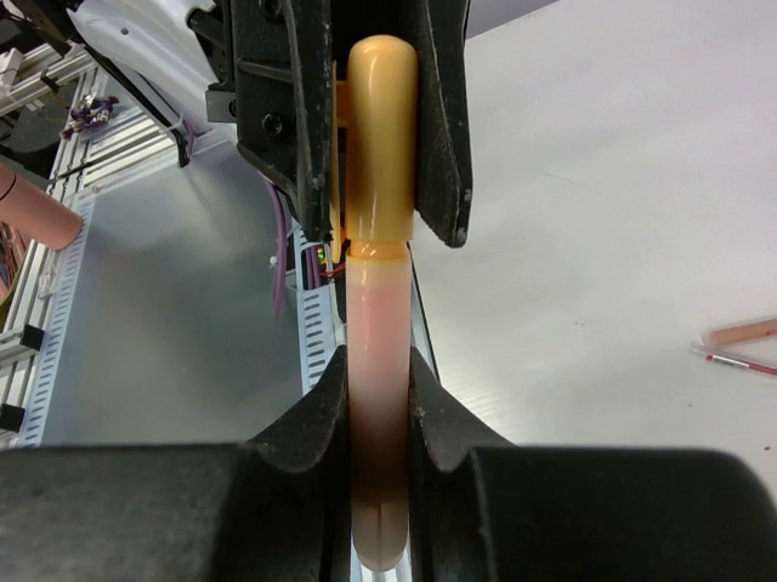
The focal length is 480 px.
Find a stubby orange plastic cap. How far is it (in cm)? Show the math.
Pixel: (379, 146)
Edge pixels: (380, 242), (382, 37)
Size in the image = √((382 − 380)² + (242 − 37)²) = 205 px
True size ≈ 3.7 cm
Depth = focal length × true size / size in the image = 480 × 3.7 / 205 = 8.7 cm
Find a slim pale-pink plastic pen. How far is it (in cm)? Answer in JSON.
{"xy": [378, 352], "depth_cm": 10.0}
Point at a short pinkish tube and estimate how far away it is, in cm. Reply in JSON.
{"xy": [741, 331], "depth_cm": 34.7}
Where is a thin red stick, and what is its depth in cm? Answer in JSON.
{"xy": [735, 359], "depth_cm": 34.0}
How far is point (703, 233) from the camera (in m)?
0.39
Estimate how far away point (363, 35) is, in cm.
13.2
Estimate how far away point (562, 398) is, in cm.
37.1
